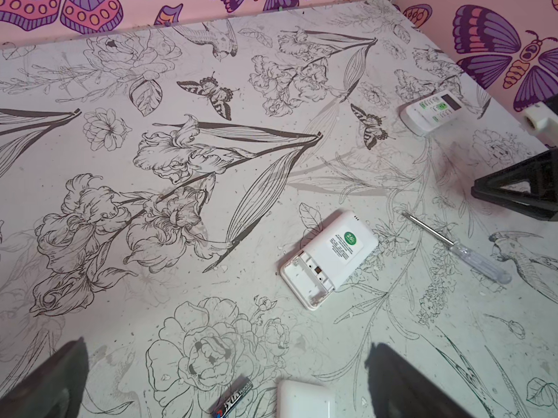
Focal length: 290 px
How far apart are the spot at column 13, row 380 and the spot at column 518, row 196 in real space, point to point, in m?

0.569 m

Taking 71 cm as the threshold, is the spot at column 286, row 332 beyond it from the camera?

No

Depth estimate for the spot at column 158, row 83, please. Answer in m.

0.386 m

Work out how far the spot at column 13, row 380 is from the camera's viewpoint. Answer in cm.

20.0 cm

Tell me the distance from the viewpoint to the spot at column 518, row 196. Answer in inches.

16.6 in

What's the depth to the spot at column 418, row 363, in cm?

34.9 cm

